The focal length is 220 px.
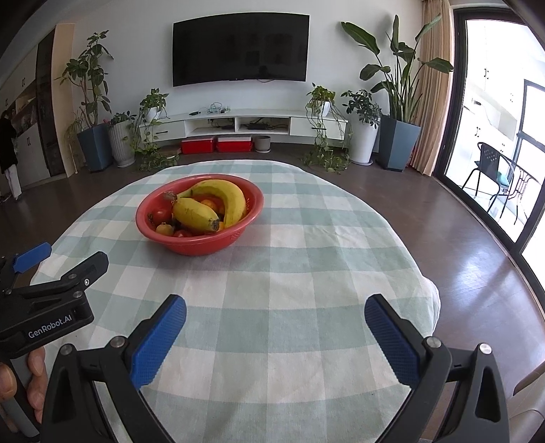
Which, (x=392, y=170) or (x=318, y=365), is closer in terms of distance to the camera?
(x=318, y=365)

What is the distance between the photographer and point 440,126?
64.14 inches

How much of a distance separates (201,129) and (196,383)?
226.0 centimetres

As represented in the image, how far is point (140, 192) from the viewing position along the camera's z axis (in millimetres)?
441

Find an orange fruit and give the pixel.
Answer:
(211, 202)

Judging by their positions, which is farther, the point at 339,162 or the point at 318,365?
the point at 339,162

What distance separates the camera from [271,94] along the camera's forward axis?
1918mm

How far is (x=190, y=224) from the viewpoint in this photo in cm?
24.6

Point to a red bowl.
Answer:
(202, 247)

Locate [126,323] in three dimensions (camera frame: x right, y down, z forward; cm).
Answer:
(-17.1, 11.5, 19.1)

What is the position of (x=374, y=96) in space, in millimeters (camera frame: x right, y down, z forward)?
(1057, -1329, 1818)

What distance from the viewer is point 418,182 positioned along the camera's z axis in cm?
184.9

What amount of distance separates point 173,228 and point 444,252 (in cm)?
142.4

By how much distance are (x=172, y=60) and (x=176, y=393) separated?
244.2cm

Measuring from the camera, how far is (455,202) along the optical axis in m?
1.609

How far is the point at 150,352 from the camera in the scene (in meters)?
0.064

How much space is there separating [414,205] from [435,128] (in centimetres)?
109.3

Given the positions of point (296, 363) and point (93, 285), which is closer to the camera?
point (296, 363)

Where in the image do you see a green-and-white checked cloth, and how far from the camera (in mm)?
[309, 270], 273 mm

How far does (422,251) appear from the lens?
1031mm
